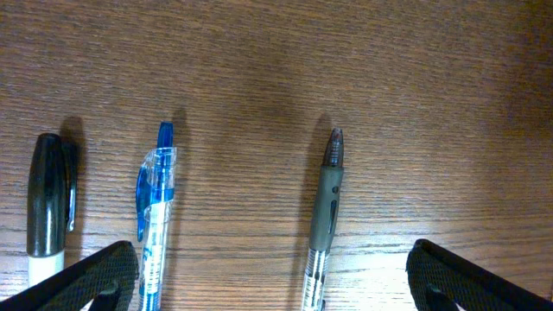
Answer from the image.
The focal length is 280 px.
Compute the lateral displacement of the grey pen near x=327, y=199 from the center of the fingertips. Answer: I'd say 0.9 inches to the right.
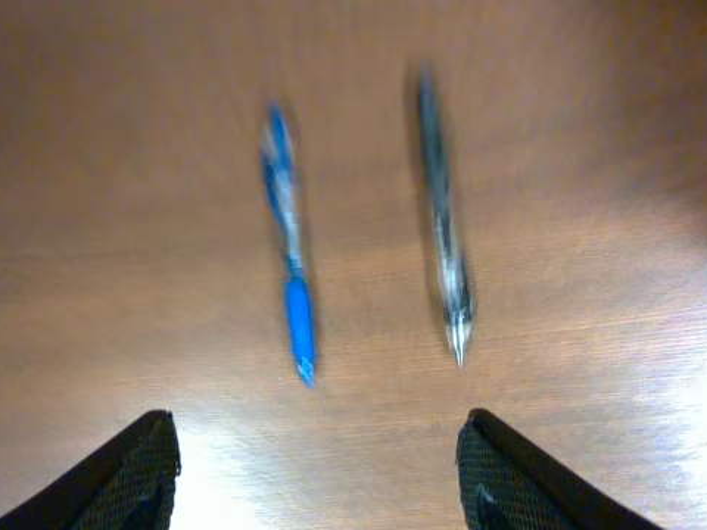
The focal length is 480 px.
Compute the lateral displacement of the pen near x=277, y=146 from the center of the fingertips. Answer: I'd say 1.0 inches to the left.
